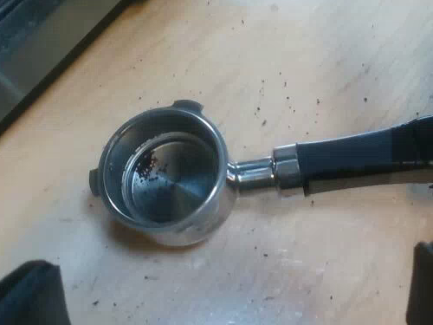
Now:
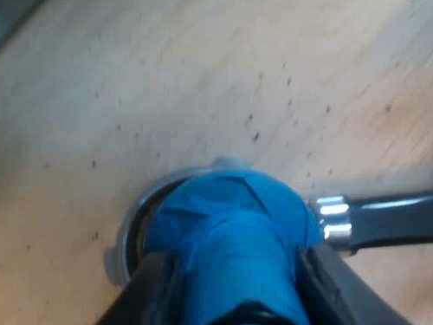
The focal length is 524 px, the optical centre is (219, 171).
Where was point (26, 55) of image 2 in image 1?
[88, 73]
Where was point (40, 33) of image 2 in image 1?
[98, 60]
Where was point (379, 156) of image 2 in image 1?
[364, 131]
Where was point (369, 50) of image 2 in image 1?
[344, 61]
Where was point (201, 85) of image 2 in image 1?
[218, 88]
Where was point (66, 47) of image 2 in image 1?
[117, 68]
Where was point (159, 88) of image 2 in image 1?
[187, 91]
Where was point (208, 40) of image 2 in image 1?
[221, 59]
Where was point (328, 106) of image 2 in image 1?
[318, 98]
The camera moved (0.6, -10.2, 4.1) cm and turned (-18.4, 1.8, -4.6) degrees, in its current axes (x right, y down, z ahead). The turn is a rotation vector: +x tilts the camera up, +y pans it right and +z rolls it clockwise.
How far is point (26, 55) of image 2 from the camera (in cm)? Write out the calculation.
Same point in image 1: (88, 73)
Lens distortion: small
With the camera's turn undone = (88, 73) rotated by (18.4, -1.8, 4.6) degrees = (69, -134)
Shift in y = -134 - 55 = -189 px
Pixels from centre = -134 - 171 = -305 px
Depth = (focal length * move down - pixels from centre * move ahead) / shift = (524 * (-10.2) - (-305) * 4.1) / (-189) = (-5344.8 - (-1250.5)) / (-189) = -4094.3 / (-189) = 21.7 cm
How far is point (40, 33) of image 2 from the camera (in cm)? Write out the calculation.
Same point in image 1: (98, 60)
Lens distortion: small
With the camera's turn undone = (98, 60) rotated by (18.4, -1.8, 4.6) degrees = (81, -150)
Shift in y = -150 - 33 = -183 px
Pixels from centre = -150 - 171 = -321 px
Depth = (focal length * move down - pixels from centre * move ahead) / shift = (524 * (-10.2) - (-321) * 4.1) / (-183) = (-5344.8 - (-1316.1)) / (-183) = -4028.7 / (-183) = 22.0 cm
